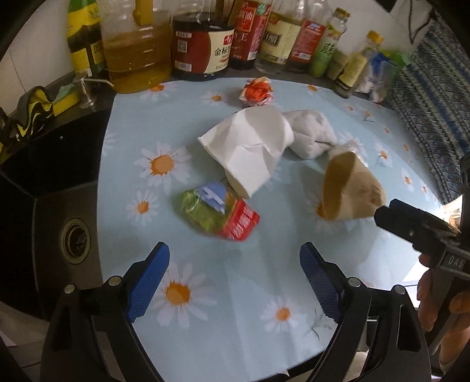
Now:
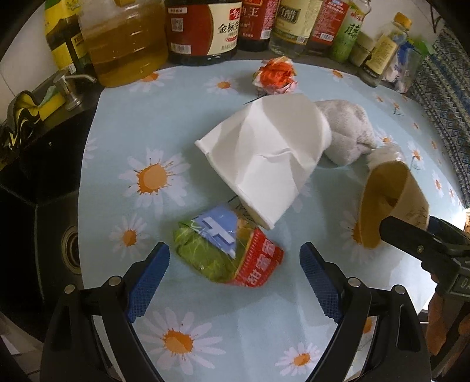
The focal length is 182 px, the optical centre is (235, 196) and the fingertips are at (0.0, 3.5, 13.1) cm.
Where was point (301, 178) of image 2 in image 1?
[271, 163]
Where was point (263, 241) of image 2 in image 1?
[244, 205]
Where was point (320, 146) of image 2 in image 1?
[284, 141]
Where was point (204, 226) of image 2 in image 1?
[202, 193]
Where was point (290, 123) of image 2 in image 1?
[263, 126]
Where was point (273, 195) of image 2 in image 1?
[251, 174]
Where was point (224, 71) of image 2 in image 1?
[217, 87]
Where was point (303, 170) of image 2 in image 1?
[272, 158]
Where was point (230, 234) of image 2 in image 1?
[221, 199]
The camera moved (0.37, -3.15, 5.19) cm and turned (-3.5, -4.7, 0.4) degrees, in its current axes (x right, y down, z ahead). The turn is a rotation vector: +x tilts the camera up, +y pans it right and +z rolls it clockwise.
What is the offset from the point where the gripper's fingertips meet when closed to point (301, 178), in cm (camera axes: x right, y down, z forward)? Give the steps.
Same point in image 1: (271, 163)
Lens distortion: small
Without the rotation = (271, 163) rotated by (3.5, 4.7, -0.4) degrees = (287, 150)
Shift in y = 150 - 178 = -28 px
Pixels from centre = 150 - 196 = -46 px
Depth = (focal length * move down - pixels from centre * move ahead) / shift = (182 * (-3.15) - (-46) * 5.19) / (-28) = (-573.3 - (-238.74)) / (-28) = -334.56 / (-28) = 11.9 cm
Right of the camera ~ 4.5 cm
Down from the camera ~ -1.2 cm
Offset = (right, down, depth) - fingertips = (4.5, -1.2, 11.9) - (0.0, 3.5, 13.1) = (4.5, -4.7, -1.2) cm
Between the fingers? no
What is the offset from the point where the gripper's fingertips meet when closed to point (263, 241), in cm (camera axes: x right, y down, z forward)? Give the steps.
Same point in image 1: (244, 205)
Lens distortion: small
Without the rotation = (244, 205) rotated by (3.5, 4.7, -0.4) degrees = (259, 194)
Shift in y = 194 - 241 = -47 px
Pixels from centre = 194 - 196 = -2 px
Depth = (focal length * move down - pixels from centre * move ahead) / shift = (182 * (-3.15) - (-2) * 5.19) / (-47) = (-573.3 - (-10.38)) / (-47) = -562.92 / (-47) = 12.0 cm
Right of the camera = (x - centre x) * depth / focal length = (263 - 235) * 12.0 / 182 = 1.8 cm
Down from the camera = (y - centre y) * depth / focal length = (241 - 196) * 12.0 / 182 = 3.0 cm
Offset = (right, down, depth) - fingertips = (1.8, 3.0, 12.0) - (0.0, 3.5, 13.1) = (1.8, -0.5, -1.1) cm
Between the fingers? yes
